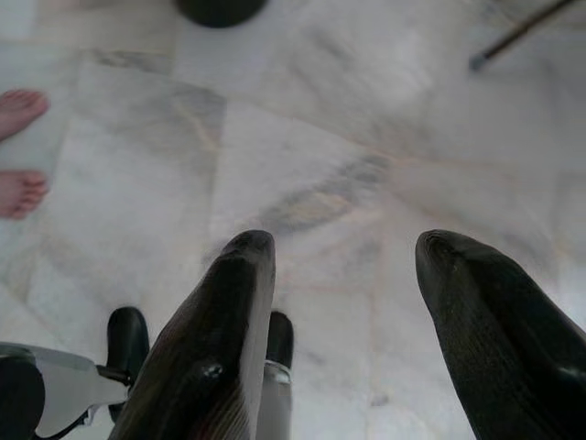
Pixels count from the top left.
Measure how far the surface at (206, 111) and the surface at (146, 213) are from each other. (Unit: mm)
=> About 240 mm, straight-line.
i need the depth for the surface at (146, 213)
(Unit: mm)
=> Roughly 728 mm from the viewpoint.
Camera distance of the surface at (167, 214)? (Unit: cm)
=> 72.5 cm from the camera.
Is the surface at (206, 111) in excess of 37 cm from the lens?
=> Yep.
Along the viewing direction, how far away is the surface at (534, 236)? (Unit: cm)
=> Approximately 69.7 cm.
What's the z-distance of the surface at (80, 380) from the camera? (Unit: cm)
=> Somewhere near 42.3 cm.
